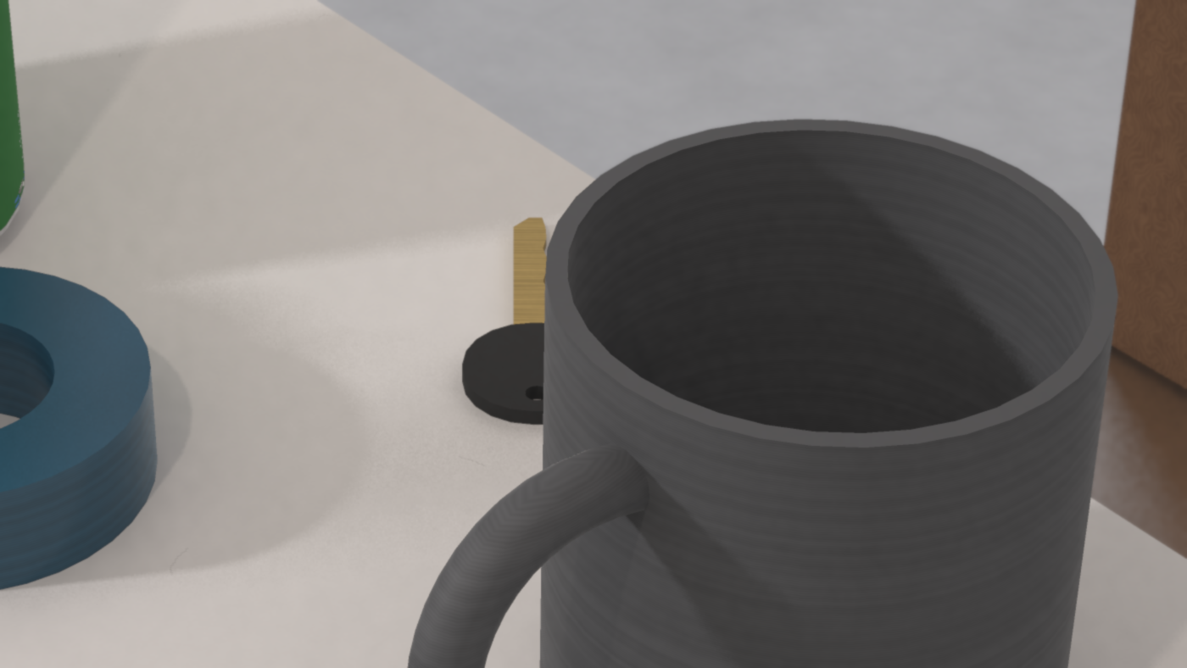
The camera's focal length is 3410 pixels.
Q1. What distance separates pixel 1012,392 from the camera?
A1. Around 502 mm.

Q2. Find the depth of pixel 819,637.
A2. Its depth is about 453 mm.

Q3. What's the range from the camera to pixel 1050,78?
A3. 2391 mm.

